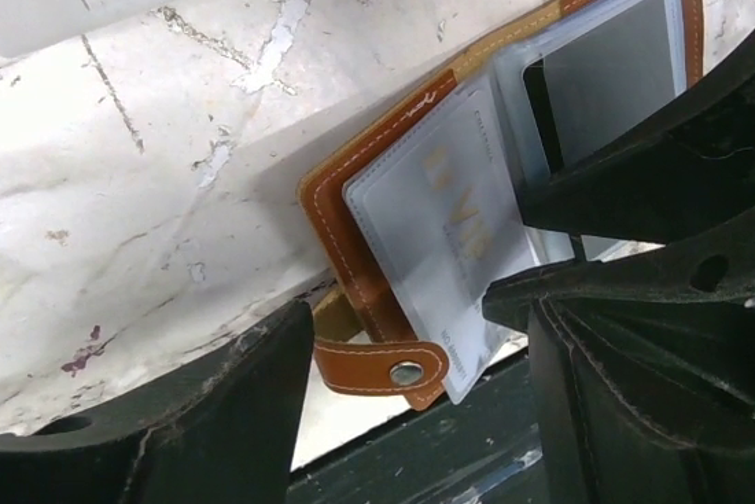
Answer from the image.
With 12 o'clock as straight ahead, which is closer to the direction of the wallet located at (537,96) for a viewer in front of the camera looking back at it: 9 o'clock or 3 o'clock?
9 o'clock
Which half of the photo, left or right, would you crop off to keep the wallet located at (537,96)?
left
